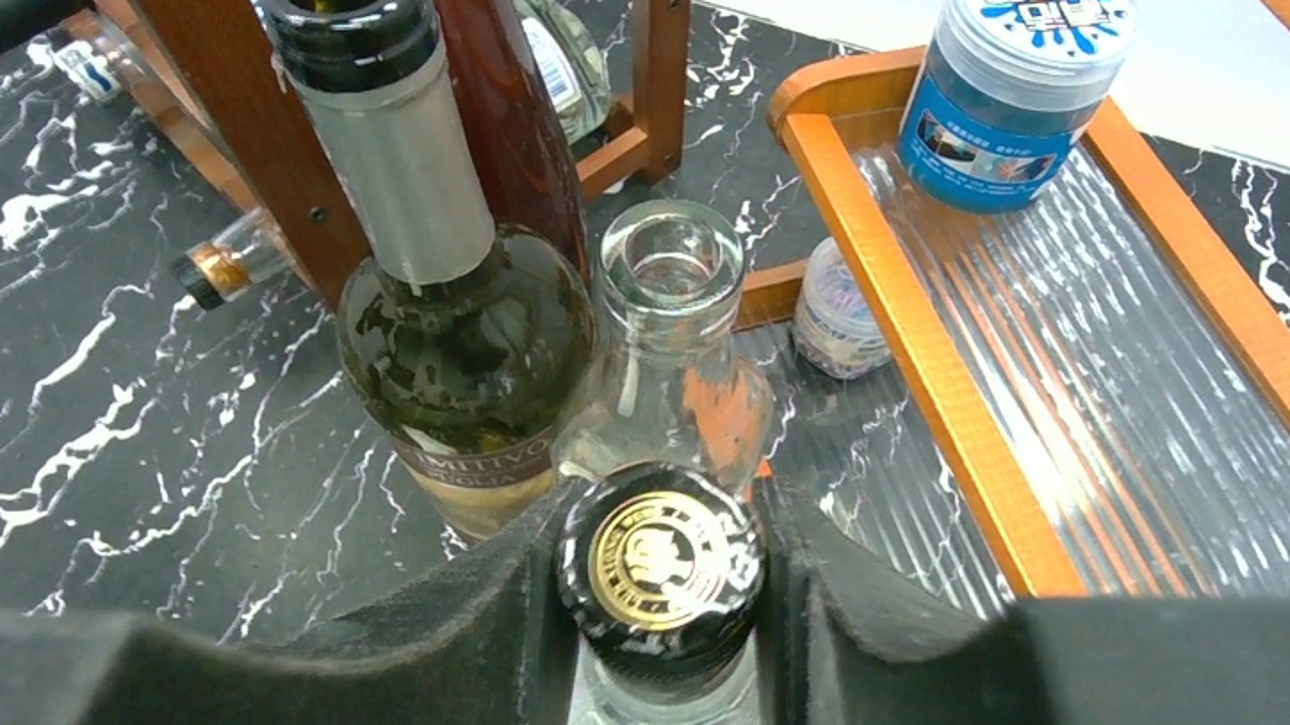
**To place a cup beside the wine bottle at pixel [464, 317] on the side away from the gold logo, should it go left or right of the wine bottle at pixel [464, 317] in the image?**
left

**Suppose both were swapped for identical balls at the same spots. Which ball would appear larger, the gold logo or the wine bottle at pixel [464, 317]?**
the gold logo

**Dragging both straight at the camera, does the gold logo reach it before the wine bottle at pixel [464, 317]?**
yes

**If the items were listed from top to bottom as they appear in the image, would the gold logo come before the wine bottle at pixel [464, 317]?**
no

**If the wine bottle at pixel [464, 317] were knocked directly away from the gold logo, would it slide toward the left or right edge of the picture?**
left

